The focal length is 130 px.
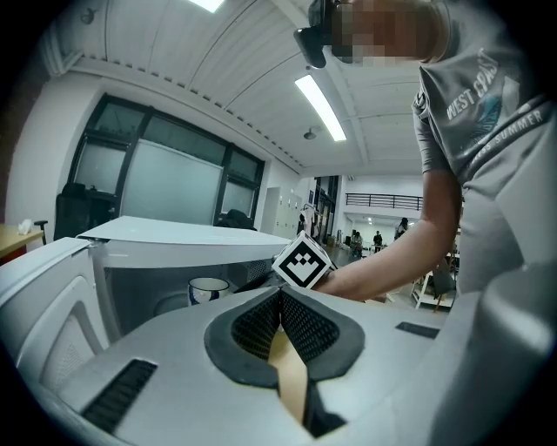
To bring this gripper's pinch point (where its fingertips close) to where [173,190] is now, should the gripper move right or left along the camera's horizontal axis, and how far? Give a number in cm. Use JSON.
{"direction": "left", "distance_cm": 185.1}

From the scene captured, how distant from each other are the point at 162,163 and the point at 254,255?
8.547 ft

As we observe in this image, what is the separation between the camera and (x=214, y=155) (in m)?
2.398

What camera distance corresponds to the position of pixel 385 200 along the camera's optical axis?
442.9 cm

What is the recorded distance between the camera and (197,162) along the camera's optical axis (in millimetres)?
2126

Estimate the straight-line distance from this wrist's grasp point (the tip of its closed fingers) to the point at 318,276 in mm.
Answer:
90

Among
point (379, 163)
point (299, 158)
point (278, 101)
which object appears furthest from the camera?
point (299, 158)

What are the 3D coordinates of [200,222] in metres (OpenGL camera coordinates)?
(-1.545, 0.004, -2.366)

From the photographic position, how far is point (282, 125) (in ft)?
7.223

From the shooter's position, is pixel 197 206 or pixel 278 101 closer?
pixel 278 101

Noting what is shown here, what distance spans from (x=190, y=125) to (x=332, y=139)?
2796 mm

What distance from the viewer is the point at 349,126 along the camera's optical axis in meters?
1.848

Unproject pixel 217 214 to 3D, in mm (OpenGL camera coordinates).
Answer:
(-1247, 162, -2498)

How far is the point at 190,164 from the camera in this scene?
2.042 metres

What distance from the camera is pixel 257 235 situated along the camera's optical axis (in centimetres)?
41.2

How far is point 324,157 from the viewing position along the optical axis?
3.083 metres

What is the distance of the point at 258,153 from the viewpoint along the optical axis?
2854 mm

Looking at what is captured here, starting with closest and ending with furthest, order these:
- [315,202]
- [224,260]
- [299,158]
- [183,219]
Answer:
[224,260] < [183,219] < [299,158] < [315,202]

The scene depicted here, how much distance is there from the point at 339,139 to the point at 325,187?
3.237m

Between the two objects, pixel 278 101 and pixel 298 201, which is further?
pixel 298 201

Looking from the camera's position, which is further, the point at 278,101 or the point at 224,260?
the point at 278,101

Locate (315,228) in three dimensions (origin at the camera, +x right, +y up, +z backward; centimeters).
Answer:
(121.4, -19.8, -429.9)

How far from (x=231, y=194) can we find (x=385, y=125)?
3179 mm

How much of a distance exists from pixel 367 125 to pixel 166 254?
280.9 cm

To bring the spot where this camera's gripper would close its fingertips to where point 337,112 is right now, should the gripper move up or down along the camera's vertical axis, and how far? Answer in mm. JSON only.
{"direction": "up", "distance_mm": 1789}

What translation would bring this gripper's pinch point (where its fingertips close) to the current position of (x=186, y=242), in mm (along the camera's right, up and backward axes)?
(-140, 25, -54)

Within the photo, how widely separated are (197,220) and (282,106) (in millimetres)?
2537
